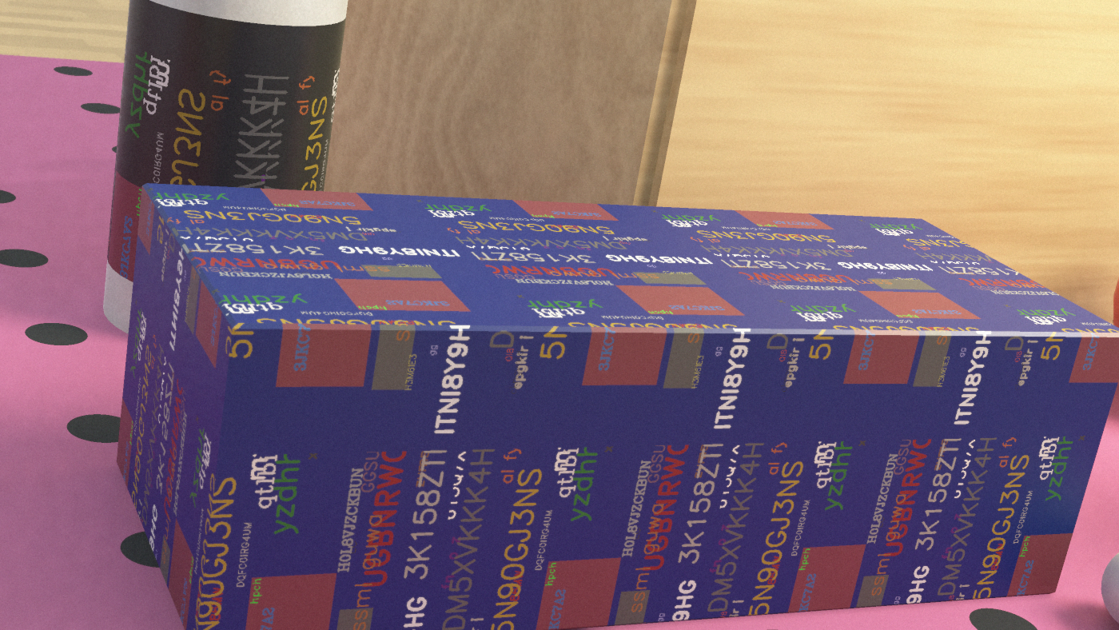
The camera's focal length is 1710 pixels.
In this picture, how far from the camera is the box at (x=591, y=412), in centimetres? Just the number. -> 33.4
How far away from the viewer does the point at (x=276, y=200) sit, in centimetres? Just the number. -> 37.1
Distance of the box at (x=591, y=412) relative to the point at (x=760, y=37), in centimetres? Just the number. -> 16.8
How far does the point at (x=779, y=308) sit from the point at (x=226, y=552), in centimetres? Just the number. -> 12.5
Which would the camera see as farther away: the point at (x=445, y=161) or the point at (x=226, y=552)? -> point at (x=445, y=161)
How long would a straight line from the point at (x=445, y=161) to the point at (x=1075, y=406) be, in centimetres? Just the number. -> 23.3
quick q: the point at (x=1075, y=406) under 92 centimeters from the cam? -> Yes.
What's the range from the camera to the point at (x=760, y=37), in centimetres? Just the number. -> 46.4
